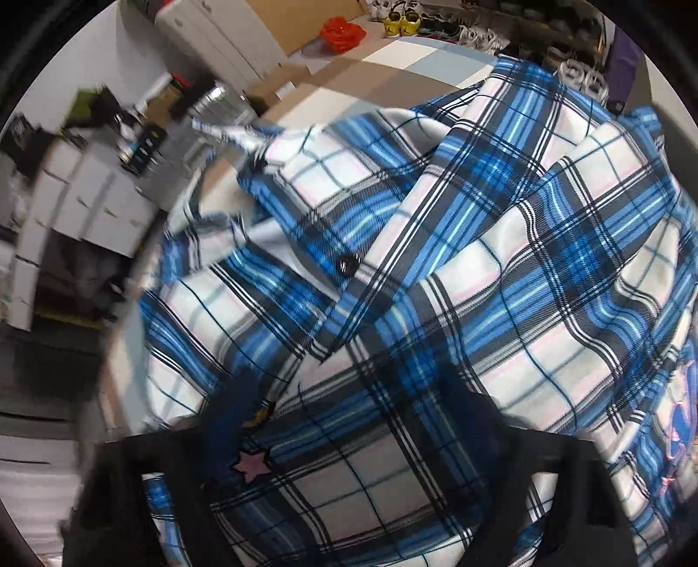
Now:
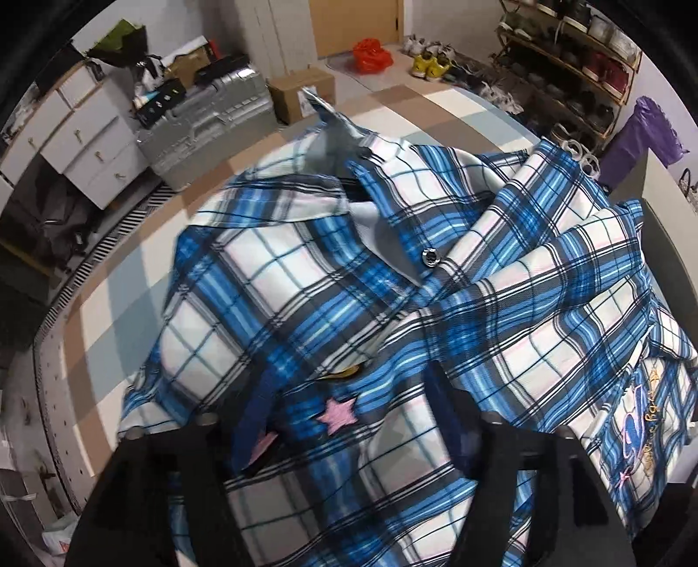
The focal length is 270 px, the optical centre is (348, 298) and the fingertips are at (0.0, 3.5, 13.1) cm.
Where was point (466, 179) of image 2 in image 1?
[406, 141]
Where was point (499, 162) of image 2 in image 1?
[451, 103]
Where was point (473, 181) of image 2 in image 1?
[415, 140]
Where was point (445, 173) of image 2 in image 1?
[374, 144]
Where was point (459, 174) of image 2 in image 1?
[394, 138]
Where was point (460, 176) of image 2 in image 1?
[396, 141]
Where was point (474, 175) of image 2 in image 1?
[414, 132]
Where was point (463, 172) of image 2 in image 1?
[400, 133]
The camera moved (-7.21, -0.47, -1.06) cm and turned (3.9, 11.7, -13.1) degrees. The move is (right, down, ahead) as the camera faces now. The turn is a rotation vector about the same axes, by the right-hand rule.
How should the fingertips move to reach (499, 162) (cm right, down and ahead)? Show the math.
Same point in image 1: (451, 103)
Lens distortion: too large to triangulate
Estimated depth ≈ 20.9 cm
Right of the camera ≈ 14.8 cm
Down from the camera ≈ -13.4 cm
Offset = (right, down, depth) − fingertips = (14.8, -13.4, 20.9) − (0.0, 3.5, 13.1) = (14.8, -16.9, 7.8) cm
Is that point where the fingertips would close? no
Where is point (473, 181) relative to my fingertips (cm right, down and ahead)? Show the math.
Same point in image 1: (415, 140)
Lens distortion: too large to triangulate
Estimated depth ≈ 20.3 cm
Right of the camera ≈ 11.0 cm
Down from the camera ≈ -10.3 cm
Offset = (right, down, depth) − fingertips = (11.0, -10.3, 20.3) − (0.0, 3.5, 13.1) = (11.0, -13.8, 7.2) cm
Is that point where the fingertips would close? no
